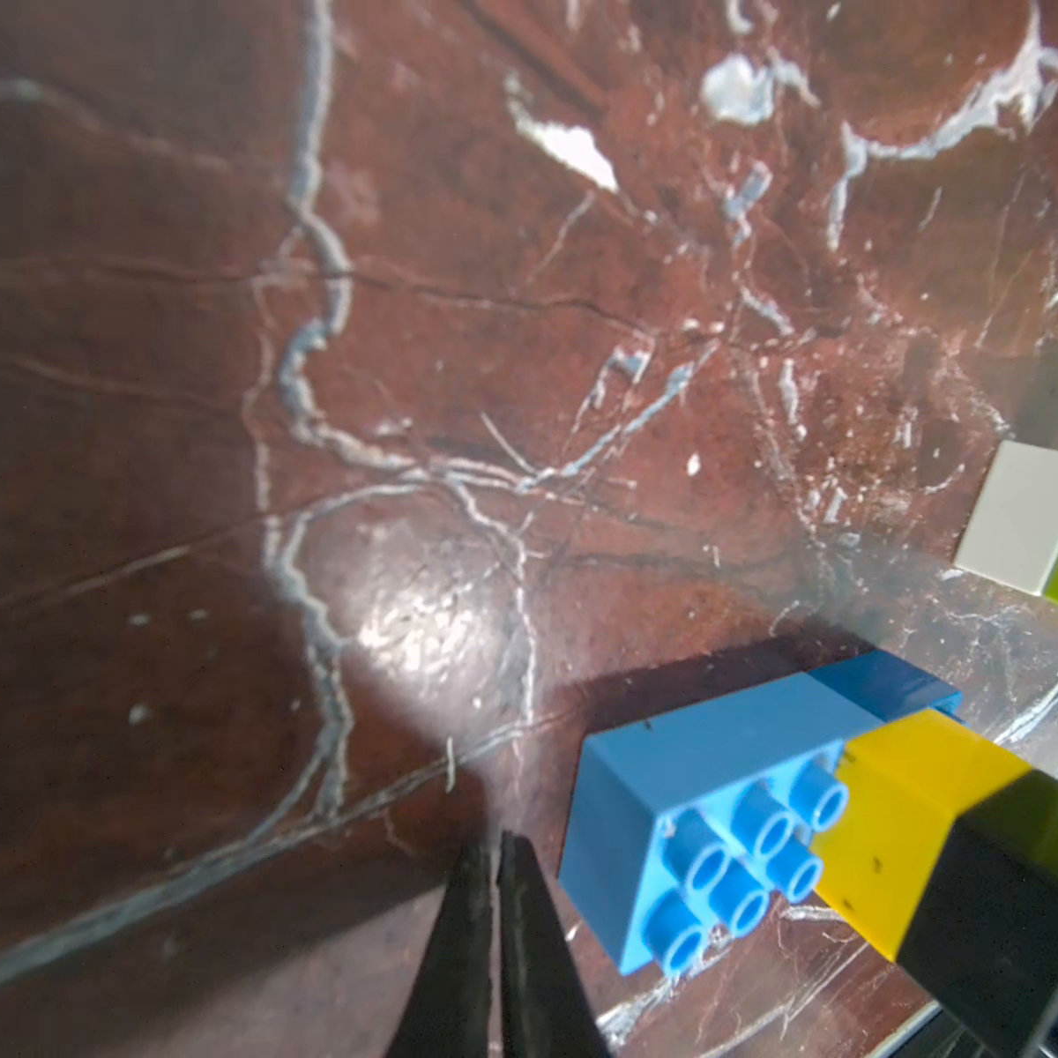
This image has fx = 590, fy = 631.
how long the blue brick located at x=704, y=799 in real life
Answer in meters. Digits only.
0.070
